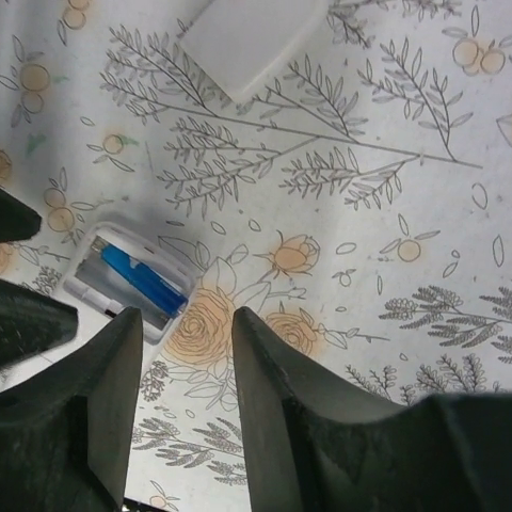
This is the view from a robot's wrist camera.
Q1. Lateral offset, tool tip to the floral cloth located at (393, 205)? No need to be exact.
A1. 8 cm right.

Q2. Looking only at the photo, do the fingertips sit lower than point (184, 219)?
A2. Yes.

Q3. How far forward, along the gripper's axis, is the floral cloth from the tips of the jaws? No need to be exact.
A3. That'd be 6 cm.

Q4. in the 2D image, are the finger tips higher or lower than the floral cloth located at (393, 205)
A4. The finger tips are lower in the 2D image.

